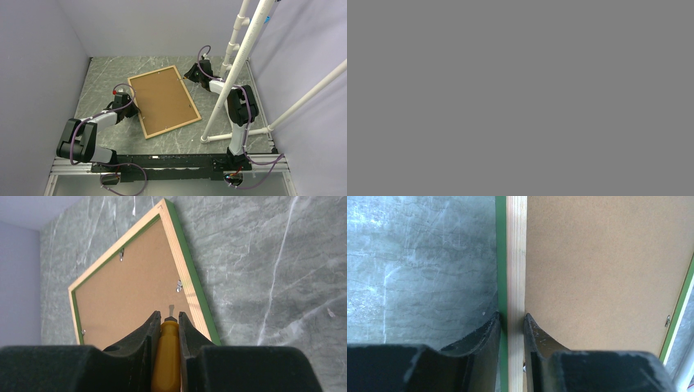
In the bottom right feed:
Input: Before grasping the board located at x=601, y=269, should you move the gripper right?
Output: Yes
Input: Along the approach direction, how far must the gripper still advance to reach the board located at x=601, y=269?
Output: 0.058 m
